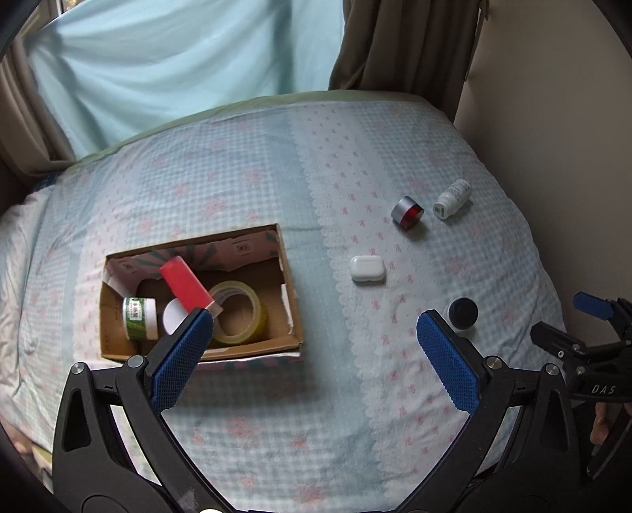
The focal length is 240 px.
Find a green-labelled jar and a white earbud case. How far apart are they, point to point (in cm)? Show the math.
Green-labelled jar: at (138, 317), depth: about 28.2 cm
White earbud case: at (367, 268), depth: about 39.2 cm
Gap in the image plane: about 35.9 cm
Depth gap = 39.2 - 28.2 = 11.0 cm
Total distance = sqrt(gap in the image plane^2 + depth gap^2) = sqrt(35.9^2 + 11.0^2) = 37.5 cm
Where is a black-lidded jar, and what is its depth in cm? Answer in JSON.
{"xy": [462, 312], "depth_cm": 32.7}
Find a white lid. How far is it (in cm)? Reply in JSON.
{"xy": [174, 315], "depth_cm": 32.0}
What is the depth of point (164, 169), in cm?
51.9
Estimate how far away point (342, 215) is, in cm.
45.7
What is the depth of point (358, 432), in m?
0.275
